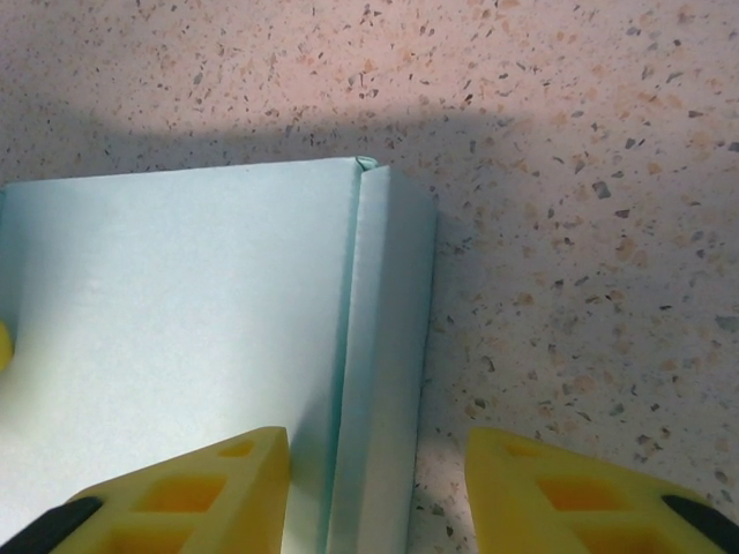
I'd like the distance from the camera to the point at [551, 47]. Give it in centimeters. 12 cm
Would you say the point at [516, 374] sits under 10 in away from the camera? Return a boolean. true
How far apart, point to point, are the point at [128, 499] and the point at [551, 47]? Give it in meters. 0.14 m
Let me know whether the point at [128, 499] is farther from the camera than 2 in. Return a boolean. true
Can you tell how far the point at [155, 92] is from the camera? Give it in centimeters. 19 cm
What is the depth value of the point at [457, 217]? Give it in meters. 0.13 m
